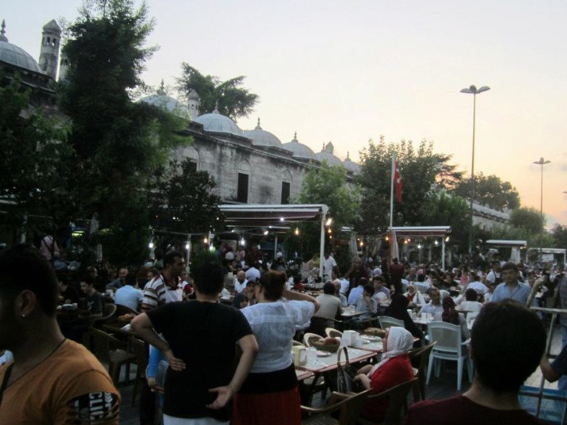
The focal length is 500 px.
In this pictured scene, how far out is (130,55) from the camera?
723 inches

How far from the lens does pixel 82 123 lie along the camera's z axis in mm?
18046

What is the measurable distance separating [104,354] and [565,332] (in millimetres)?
6047

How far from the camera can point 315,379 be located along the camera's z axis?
224 inches

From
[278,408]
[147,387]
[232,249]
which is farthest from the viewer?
[232,249]

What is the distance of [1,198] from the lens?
13314 millimetres

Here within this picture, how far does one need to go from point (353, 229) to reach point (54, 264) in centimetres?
1909

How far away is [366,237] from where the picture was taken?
29.1 meters

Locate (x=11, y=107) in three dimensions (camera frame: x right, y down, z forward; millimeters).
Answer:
(-6099, -2357, 11210)

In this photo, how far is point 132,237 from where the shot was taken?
1527 cm

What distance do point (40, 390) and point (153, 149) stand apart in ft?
59.4

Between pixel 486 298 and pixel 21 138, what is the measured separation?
11.9 metres

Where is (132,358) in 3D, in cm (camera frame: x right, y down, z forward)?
(-211, 204, 698)

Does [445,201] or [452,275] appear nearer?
[452,275]

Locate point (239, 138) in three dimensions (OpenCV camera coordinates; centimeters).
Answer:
(-286, -481, 3252)

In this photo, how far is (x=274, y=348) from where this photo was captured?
3654 millimetres

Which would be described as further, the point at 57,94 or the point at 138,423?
the point at 57,94

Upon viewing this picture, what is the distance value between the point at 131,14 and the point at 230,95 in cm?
2991

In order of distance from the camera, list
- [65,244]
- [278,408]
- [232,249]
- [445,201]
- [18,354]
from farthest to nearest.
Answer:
[445,201], [232,249], [65,244], [278,408], [18,354]

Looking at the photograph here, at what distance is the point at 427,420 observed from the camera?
5.16 ft

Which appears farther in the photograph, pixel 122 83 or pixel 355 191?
pixel 355 191

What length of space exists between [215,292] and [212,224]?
15.2 meters

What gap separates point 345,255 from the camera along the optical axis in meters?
23.9
